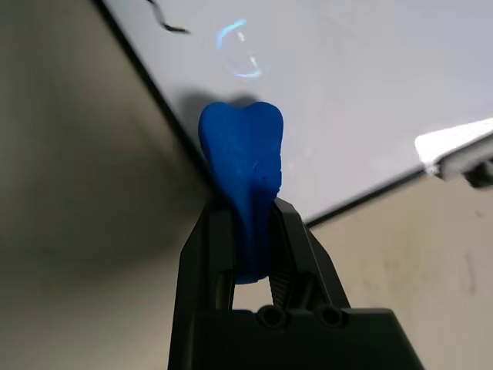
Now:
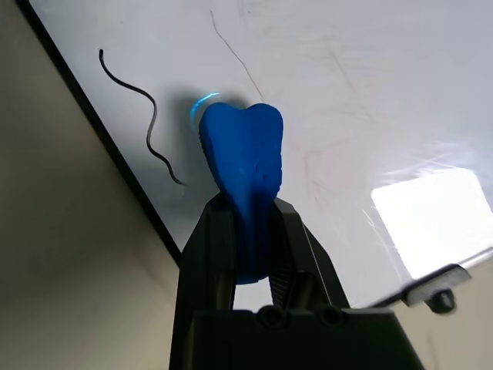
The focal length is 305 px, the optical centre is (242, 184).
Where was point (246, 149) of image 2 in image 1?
moved
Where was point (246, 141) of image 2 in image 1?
moved
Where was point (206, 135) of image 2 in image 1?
on the gripper
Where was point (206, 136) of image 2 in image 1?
on the gripper
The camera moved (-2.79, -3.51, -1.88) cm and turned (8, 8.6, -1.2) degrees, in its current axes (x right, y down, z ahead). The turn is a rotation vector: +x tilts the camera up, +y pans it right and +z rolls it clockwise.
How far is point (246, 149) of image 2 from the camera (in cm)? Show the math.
In image 1: it moved, so can't triangulate
Depth by eye ~ 12.1 cm
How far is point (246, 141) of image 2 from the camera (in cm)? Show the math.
In image 1: it moved, so can't triangulate
Depth by eye ~ 12.2 cm
